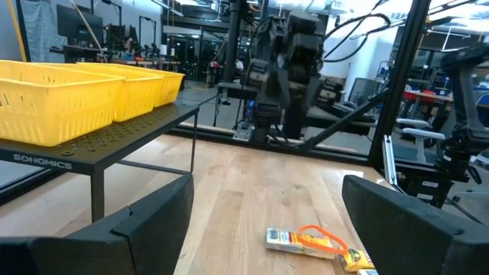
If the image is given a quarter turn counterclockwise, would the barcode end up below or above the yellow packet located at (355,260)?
Below.

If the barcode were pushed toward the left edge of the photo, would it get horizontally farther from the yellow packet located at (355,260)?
Yes.

